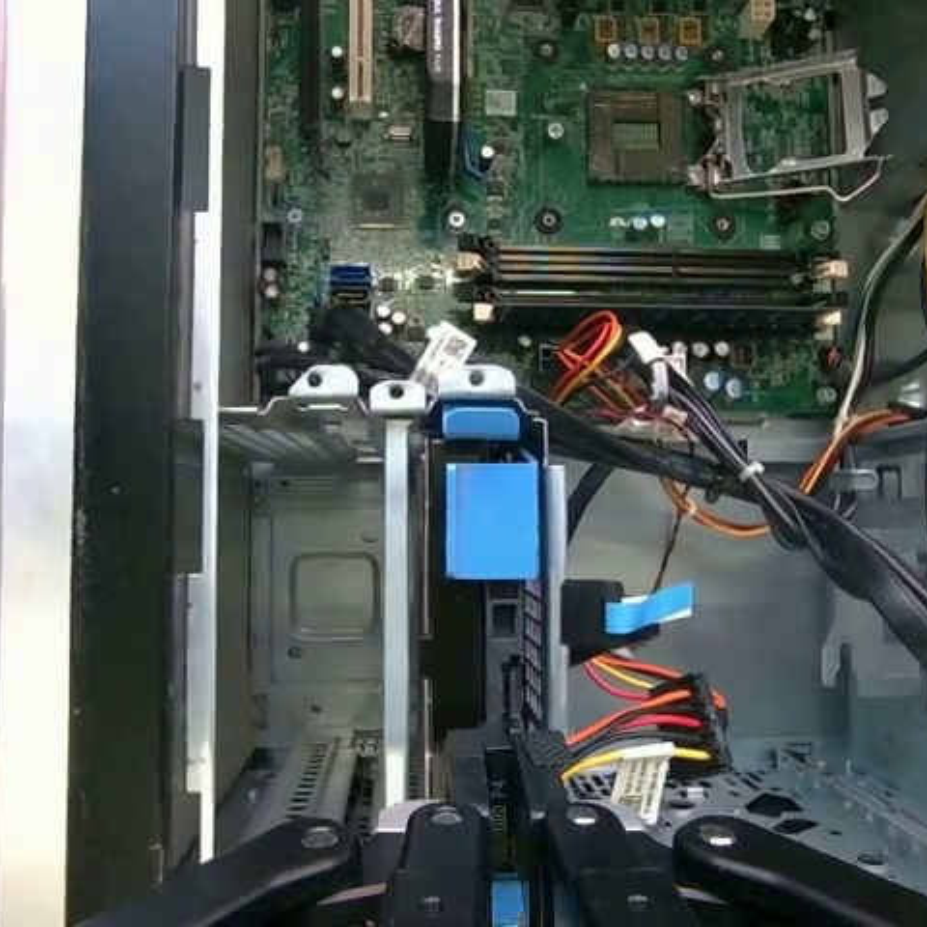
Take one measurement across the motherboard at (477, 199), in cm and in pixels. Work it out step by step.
True size ≈ 24.2 cm
Opposite edges: (264, 194), (835, 209)
Size in the image = √((835 - 264)² + (209 - 194)²) = 571 px
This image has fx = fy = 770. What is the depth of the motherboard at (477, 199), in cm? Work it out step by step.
Distance from the camera = focal length × true size / size in the image = 770 × 24.2 / 571 = 32.6 cm
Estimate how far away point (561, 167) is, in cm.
32.2
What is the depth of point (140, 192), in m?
0.155
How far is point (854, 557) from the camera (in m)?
0.234
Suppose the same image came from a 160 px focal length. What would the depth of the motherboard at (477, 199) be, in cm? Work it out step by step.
Distance from the camera = focal length × true size / size in the image = 160 × 24.2 / 571 = 6.8 cm
